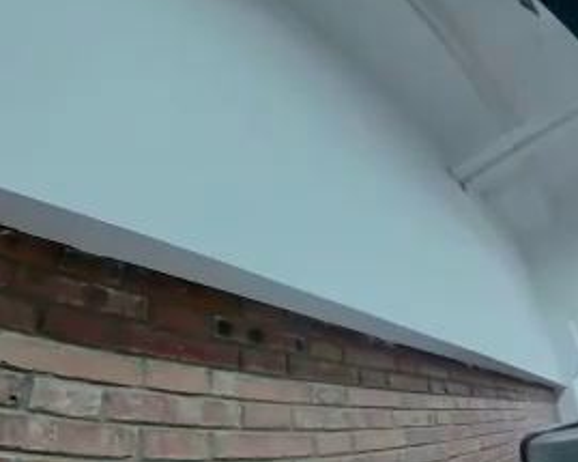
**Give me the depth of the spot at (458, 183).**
2250 millimetres.

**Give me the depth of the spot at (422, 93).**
2137 millimetres.

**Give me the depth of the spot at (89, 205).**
469 millimetres.

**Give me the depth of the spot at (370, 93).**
1816 millimetres.

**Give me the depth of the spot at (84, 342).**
480 millimetres.

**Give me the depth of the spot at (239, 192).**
688 millimetres.

